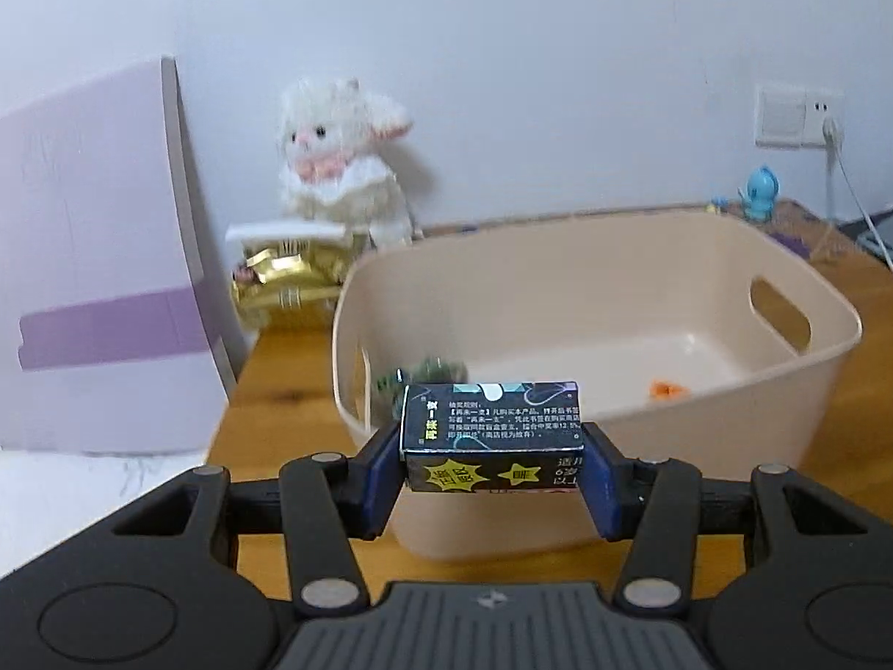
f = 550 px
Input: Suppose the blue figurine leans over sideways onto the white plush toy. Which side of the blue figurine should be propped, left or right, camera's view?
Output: left
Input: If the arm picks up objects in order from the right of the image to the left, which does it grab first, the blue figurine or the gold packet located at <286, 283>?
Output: the blue figurine
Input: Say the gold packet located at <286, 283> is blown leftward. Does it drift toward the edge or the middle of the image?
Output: the edge
